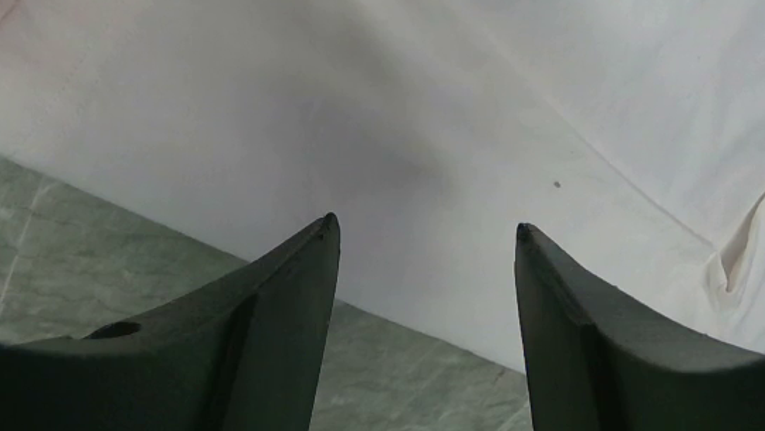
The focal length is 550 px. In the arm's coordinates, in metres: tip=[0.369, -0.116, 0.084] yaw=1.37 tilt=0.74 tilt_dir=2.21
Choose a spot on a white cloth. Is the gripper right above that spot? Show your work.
White cloth: at (401, 28)
Spot straight below the gripper: (336, 157)
Gap right in the picture ~ 0.027 m
Gap up in the picture ~ 0.045 m
Picture right, in the arm's axes = (cos(yaw), sin(yaw)) = (cos(1.37), sin(1.37)) = (0.199, 0.980)
Picture up, in the arm's axes = (-sin(yaw), cos(yaw)) = (-0.980, 0.199)
Move = gap right * picture right + gap up * picture up = 0.027 * (0.199, 0.980) + 0.045 * (-0.980, 0.199) = (-0.039, 0.035) m
Target = tip + move = (0.369, -0.116) + (-0.039, 0.035) = (0.330, -0.081) m
Length of the move = sqrt((-0.039)**2 + 0.035**2) = 0.052 m
Lined up (within 0.02 m)? 0.052 >= 0.02, so no
